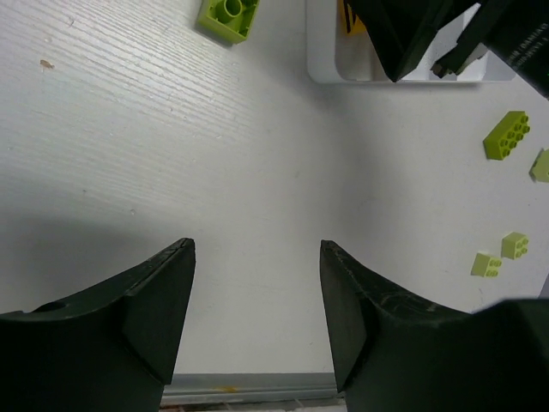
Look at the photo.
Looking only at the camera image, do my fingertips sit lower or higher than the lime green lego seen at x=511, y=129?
The fingertips are lower in the camera image.
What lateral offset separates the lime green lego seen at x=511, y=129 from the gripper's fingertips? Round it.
I'd say 32 centimeters right.
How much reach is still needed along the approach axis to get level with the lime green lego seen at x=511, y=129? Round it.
About 27 centimeters.
